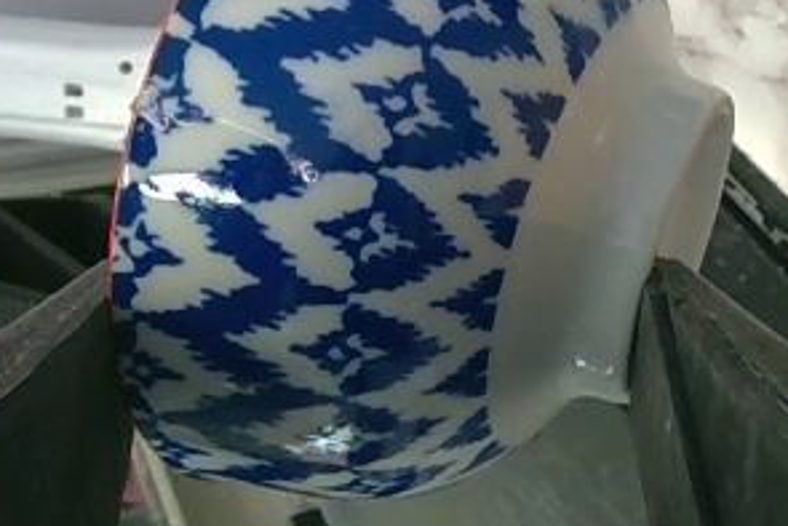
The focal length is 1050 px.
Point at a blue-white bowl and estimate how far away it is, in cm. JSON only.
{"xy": [420, 145], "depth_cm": 11.9}
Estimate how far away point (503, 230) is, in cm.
12.4
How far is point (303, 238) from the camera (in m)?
0.118
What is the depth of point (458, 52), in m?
0.121
